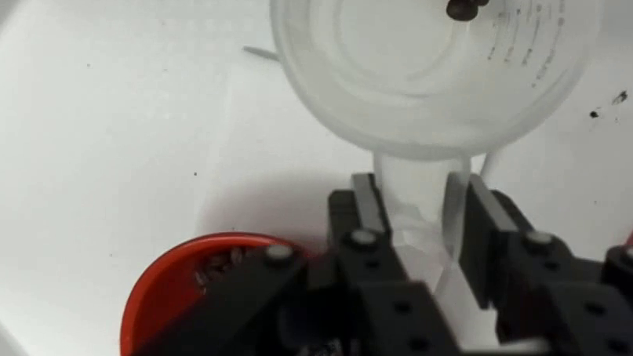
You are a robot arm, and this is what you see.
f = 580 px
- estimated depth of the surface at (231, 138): 33.1 centimetres
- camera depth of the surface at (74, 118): 35.8 centimetres
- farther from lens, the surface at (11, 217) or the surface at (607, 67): the surface at (11, 217)
